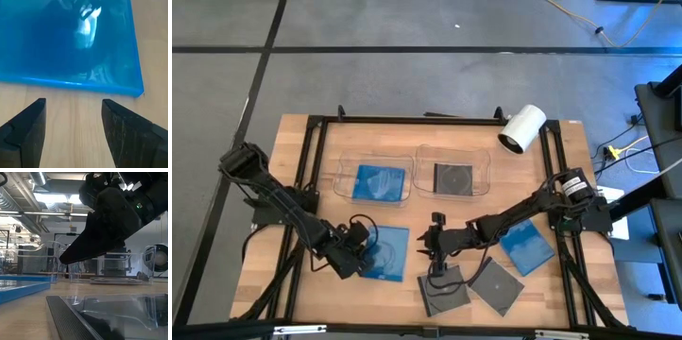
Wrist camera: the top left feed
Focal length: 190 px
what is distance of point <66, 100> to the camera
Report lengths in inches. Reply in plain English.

The depth of point <66, 100> is 6.5 inches.

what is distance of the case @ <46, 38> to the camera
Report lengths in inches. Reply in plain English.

The depth of the case @ <46, 38> is 7.7 inches.

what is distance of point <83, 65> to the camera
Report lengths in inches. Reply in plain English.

The depth of point <83, 65> is 7.2 inches.

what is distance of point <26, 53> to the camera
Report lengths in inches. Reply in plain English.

The depth of point <26, 53> is 7.1 inches.

